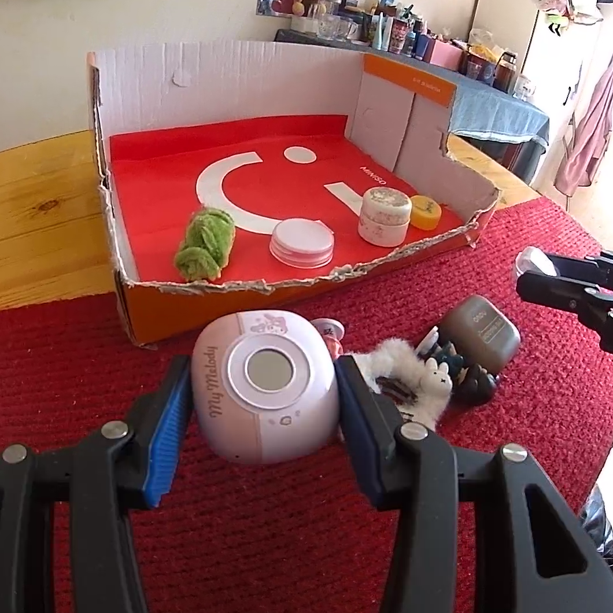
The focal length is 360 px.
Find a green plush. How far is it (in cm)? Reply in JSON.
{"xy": [205, 242], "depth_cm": 17.7}
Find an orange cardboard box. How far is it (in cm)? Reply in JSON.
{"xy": [292, 197], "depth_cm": 27.6}
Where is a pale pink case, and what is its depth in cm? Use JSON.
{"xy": [266, 388], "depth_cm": 9.7}
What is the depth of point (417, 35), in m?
1.14
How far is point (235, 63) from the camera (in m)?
0.28
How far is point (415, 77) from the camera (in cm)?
26.8
